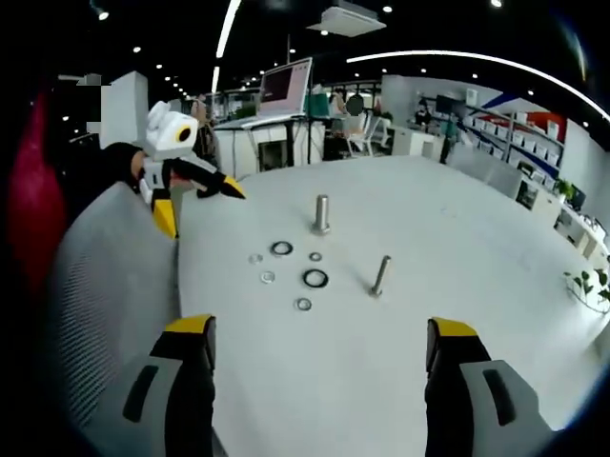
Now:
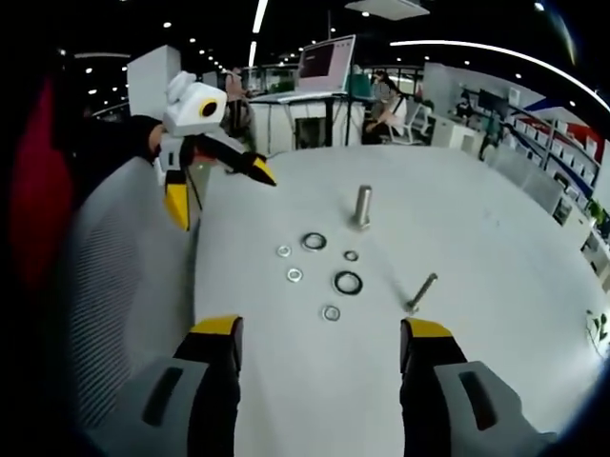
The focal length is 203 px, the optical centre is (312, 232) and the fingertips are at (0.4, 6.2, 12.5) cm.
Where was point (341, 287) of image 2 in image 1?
[309, 282]
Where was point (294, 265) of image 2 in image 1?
[266, 269]
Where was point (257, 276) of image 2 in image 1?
[234, 282]
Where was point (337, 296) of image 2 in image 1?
[307, 290]
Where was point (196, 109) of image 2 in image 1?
[174, 135]
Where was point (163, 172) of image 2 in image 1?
[150, 190]
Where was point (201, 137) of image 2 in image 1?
[177, 161]
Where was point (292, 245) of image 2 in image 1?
[263, 253]
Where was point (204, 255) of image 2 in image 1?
[184, 269]
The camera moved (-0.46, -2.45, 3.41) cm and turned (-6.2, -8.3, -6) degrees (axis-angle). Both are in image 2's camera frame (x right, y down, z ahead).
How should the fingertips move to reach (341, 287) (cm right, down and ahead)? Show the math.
Match in image 1: (309, 282)
Lens distortion: small
Corrected for the turn = (309, 282) rotated by (6.2, 8.3, 6) degrees = (334, 260)
Parallax in y = 260 − 287 = -27 px
Pixels from centre = 260 − 232 = 28 px
Depth = (focal length × move down − pixels from centre × move ahead) / parallax = (203 × (-2.45) − 28 × 3.41) / (-27) = (-497.35 − 95.48) / (-27) = -592.83 / (-27) = 22.0 cm
Right of the camera ≈ 3.2 cm
Down from the camera ≈ 6.1 cm
Offset = (right, down, depth) − fingertips = (3.2, 6.1, 22.0) − (0.4, 6.2, 12.5) = (2.8, -0.1, 9.5) cm
Is that point where the fingertips would close? no
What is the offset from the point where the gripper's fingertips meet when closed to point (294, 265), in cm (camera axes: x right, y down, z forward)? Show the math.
Match in image 1: (266, 269)
Lens distortion: small
Corrected for the turn = (266, 269) rotated by (6.2, 8.3, 6) degrees = (294, 243)
Parallax in y = 243 − 265 = -22 px
Pixels from centre = 243 − 232 = 11 px
Depth = (focal length × move down − pixels from centre × move ahead) / parallax = (203 × (-2.45) − 11 × 3.41) / (-22) = (-497.35 − 37.51) / (-22) = -534.86 / (-22) = 24.3 cm
Right of the camera = (x − centre x) × depth / focal length = (294 − 312) × 24.3 / 203 = -2.2 cm
Down from the camera = (y − centre y) × depth / focal length = (265 − 232) × 24.3 / 203 = 4.0 cm
Offset = (right, down, depth) − fingertips = (-2.2, 4.0, 24.3) − (0.4, 6.2, 12.5) = (-2.6, -2.2, 11.8) cm
Is that point where the fingertips would close? no
